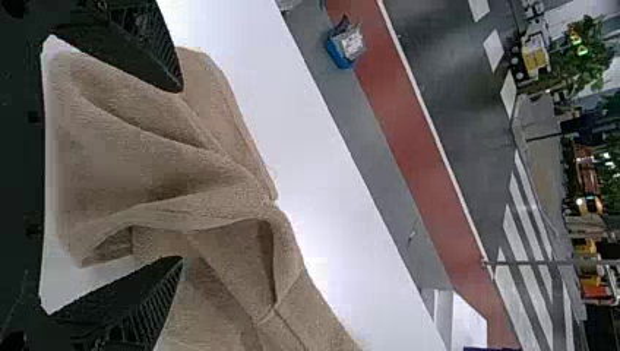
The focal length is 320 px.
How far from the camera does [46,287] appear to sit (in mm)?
193

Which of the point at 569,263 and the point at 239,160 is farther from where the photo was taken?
the point at 569,263

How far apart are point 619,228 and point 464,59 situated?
531.5cm

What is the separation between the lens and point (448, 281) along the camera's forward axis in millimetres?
2479

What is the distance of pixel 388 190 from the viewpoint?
2.087 metres

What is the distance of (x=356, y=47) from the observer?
1927 mm

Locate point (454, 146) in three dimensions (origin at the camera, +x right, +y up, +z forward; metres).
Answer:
(1.471, 0.278, 3.228)

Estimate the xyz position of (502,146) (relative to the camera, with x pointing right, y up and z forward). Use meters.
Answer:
(2.919, 0.413, 4.778)

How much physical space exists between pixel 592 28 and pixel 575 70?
1.811 meters

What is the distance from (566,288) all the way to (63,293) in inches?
322.35

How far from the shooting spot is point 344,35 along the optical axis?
1.864 meters

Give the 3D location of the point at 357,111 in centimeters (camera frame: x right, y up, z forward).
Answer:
(30.0, 39.6, 201.4)

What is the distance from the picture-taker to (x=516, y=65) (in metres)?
7.045

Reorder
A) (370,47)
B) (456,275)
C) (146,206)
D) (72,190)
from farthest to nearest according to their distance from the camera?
1. (456,275)
2. (370,47)
3. (72,190)
4. (146,206)

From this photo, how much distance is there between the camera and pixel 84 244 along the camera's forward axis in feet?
0.636

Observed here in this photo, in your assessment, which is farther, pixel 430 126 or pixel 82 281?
pixel 430 126

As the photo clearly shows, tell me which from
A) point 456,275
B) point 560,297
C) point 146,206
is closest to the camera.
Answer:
point 146,206

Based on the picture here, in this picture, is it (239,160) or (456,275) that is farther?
(456,275)

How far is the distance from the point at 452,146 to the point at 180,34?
10.851 feet

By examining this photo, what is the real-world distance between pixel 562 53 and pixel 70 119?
31.566ft

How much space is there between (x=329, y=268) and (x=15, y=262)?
0.318m

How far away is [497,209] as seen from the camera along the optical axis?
3905 mm

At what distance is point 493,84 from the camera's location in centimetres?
527.8
